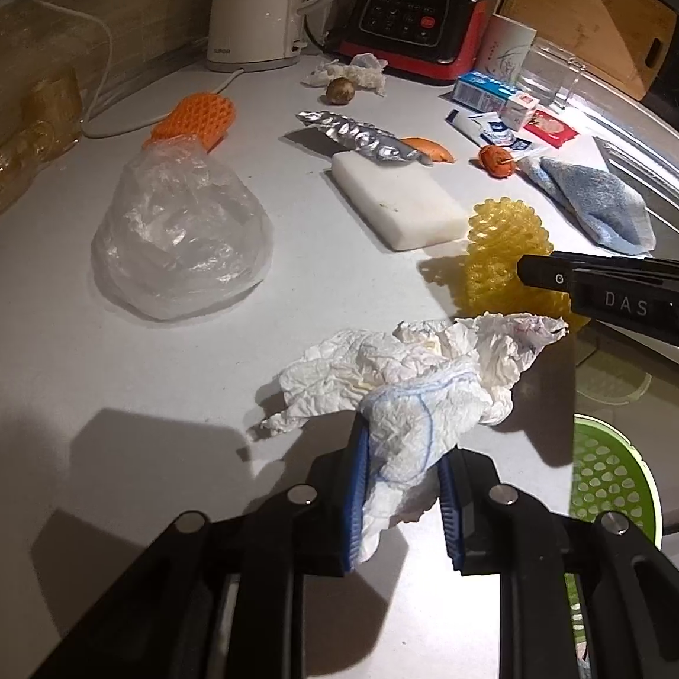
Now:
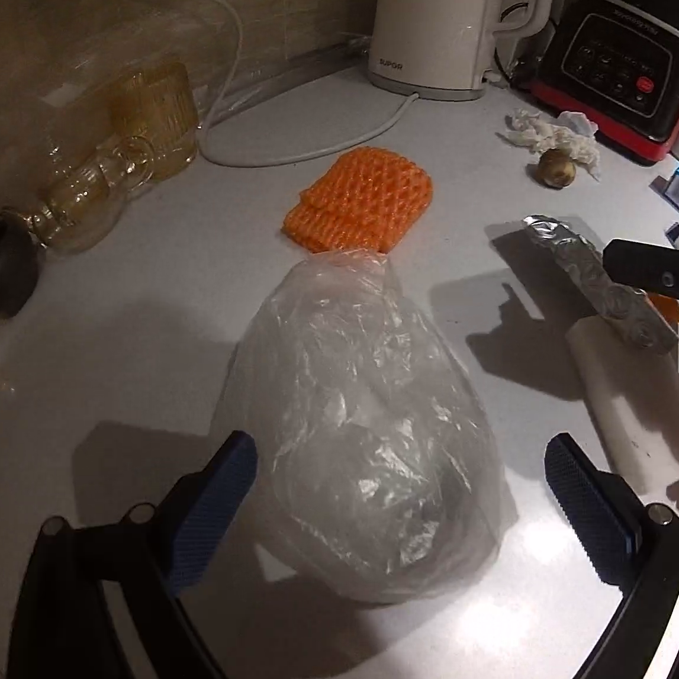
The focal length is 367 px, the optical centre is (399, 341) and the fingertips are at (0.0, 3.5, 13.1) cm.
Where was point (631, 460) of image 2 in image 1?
[382, 216]
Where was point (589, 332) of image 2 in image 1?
[344, 158]
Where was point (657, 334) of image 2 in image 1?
[402, 152]
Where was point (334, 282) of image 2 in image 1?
[163, 151]
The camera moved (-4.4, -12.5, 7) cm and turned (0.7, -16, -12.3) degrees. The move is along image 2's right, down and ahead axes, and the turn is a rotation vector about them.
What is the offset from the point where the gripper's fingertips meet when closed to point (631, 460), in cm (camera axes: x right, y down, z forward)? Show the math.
In image 1: (382, 216)
Lens distortion: too large to triangulate
Estimated depth ~ 14.4 cm
Right of the camera ~ 11.1 cm
Down from the camera ~ 5.7 cm
From the fingertips = (right, down, depth) - fingertips = (11.1, 5.7, 14.4) - (0.0, 3.5, 13.1) = (11.1, 2.2, 1.3) cm
Between the fingers? no
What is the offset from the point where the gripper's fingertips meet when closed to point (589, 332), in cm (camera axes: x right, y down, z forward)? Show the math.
In image 1: (344, 158)
Lens distortion: too large to triangulate
Estimated depth ~ 17.5 cm
Right of the camera ~ 10.0 cm
Down from the camera ~ -0.5 cm
From the fingertips = (right, down, depth) - fingertips = (10.0, -0.5, 17.5) - (0.0, 3.5, 13.1) = (10.0, -4.0, 4.4) cm
Between the fingers? no
